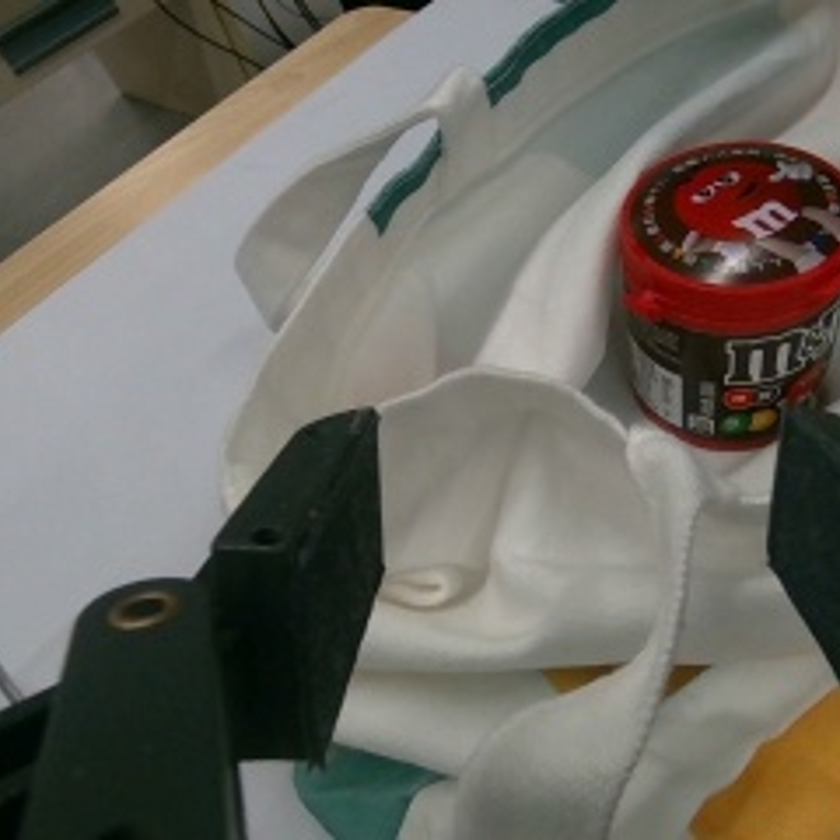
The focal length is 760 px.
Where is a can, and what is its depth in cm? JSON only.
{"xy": [740, 215], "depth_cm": 20.4}
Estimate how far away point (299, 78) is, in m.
0.50
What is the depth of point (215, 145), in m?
0.47
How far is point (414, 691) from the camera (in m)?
0.17
